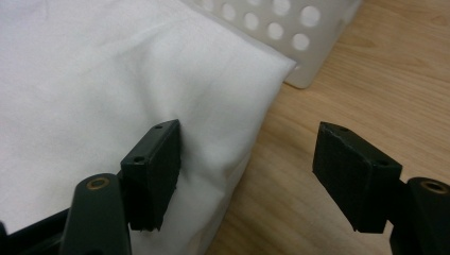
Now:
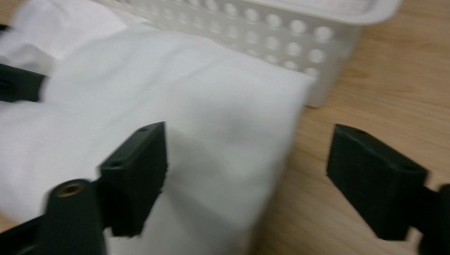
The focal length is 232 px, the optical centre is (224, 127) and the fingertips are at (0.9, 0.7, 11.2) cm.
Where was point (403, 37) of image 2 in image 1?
[413, 7]
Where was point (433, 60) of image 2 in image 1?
[444, 33]
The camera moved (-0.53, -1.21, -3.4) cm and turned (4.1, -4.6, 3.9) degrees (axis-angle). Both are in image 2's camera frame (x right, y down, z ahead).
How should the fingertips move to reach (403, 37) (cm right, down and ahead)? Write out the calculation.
In image 1: (413, 7)
Lens distortion: small
With the camera's turn undone = (413, 7) rotated by (-4.1, 4.6, -3.9) degrees = (430, 6)
Disparity in y = 6 - 37 = -31 px
Pixels from centre = 6 - 127 = -121 px
Depth = (focal length * move down - pixels from centre * move ahead) / disparity = (232 * (-1.21) - (-121) * (-3.4)) / (-31) = (-280.72 - 411.4) / (-31) = -692.12 / (-31) = 22.3 cm
Right of the camera: about 17.5 cm
Down from the camera: about -8.7 cm
Offset = (right, down, depth) - fingertips = (17.5, -8.7, 22.3) - (0.9, 0.7, 11.2) = (16.6, -9.4, 11.1) cm
Between the fingers? no
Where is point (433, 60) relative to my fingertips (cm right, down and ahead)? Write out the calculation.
In image 1: (444, 33)
Lens distortion: small
With the camera's turn undone = (444, 33) rotated by (-4.1, 4.6, -3.9) degrees = (468, 29)
Disparity in x = 468 - 433 = 35 px
Pixels from centre = 468 - 224 = 244 px
Depth = (focal length * move right - pixels from centre * move ahead) / disparity = (232 * (-0.53) - 244 * (-3.4)) / 35 = (-122.96 - (-829.6)) / 35 = 706.64 / 35 = 20.2 cm
Right of the camera: about 18.4 cm
Down from the camera: about -5.9 cm
Offset = (right, down, depth) - fingertips = (18.4, -5.9, 20.2) - (0.9, 0.7, 11.2) = (17.5, -6.6, 9.0) cm
Between the fingers? no
